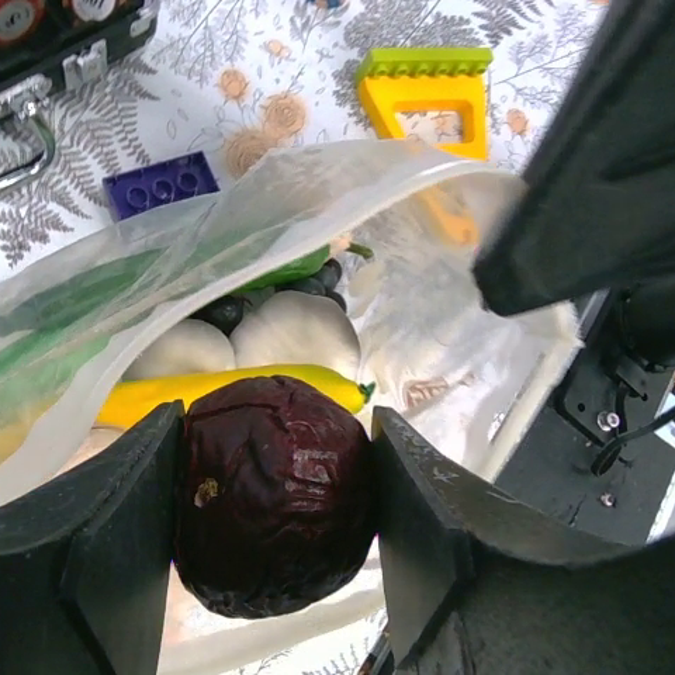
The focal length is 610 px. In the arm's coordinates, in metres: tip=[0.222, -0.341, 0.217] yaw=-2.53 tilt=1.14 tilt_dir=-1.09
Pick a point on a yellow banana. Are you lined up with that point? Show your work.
Yellow banana: pixel (139, 394)
Where the gripper would land, going straight down: (276, 419)
Error right in the picture ~ -0.028 m
Error up in the picture ~ 0.022 m
Picture right, in the arm's axes = (cos(yaw), sin(yaw)) = (cos(-2.53), sin(-2.53)) = (-0.819, -0.574)
Picture up, in the arm's axes = (-sin(yaw), cos(yaw)) = (0.574, -0.819)
Move = error right * picture right + error up * picture up = -0.028 * (-0.819, -0.574) + 0.022 * (0.574, -0.819) = (0.036, -0.002) m
Goal = tip + move = (0.222, -0.341) + (0.036, -0.002) = (0.258, -0.343) m
Distance to move = sqrt(0.036**2 + (-0.002)**2) = 0.036 m
Lined up (within 0.02 m)? 0.036 >= 0.02, so no
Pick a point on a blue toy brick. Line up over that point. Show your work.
Blue toy brick: pixel (176, 179)
Where the gripper would land, going straight down: (276, 419)
Error right in the picture ~ -0.010 m
Error up in the picture ~ 0.166 m
Picture right, in the arm's axes = (cos(yaw), sin(yaw)) = (cos(-2.53), sin(-2.53)) = (-0.819, -0.574)
Picture up, in the arm's axes = (-sin(yaw), cos(yaw)) = (0.574, -0.819)
Move = error right * picture right + error up * picture up = -0.010 * (-0.819, -0.574) + 0.166 * (0.574, -0.819) = (0.103, -0.130) m
Goal = tip + move = (0.222, -0.341) + (0.103, -0.130) = (0.325, -0.471) m
Distance to move = sqrt(0.103**2 + (-0.130)**2) = 0.166 m
Lined up before the move (within 0.02 m)? 0.166 >= 0.02, so no
